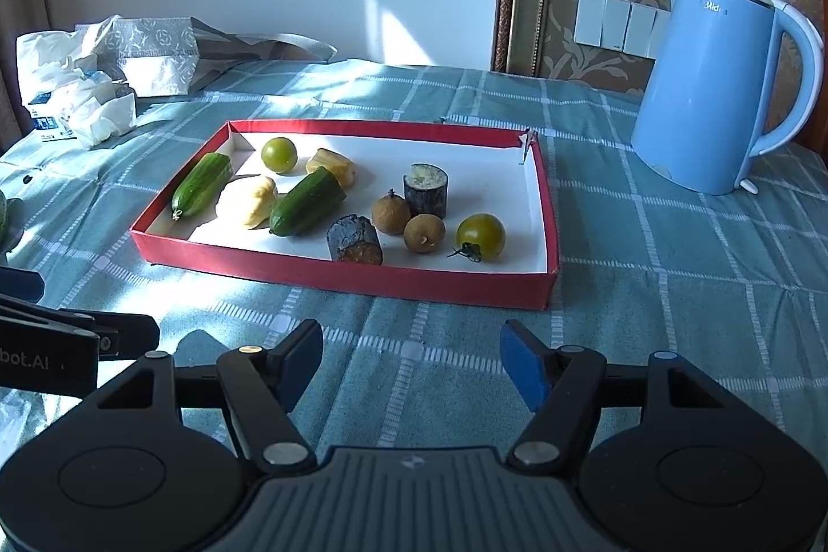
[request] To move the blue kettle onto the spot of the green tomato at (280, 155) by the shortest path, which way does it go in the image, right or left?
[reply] left
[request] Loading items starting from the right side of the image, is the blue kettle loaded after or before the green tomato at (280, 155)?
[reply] before
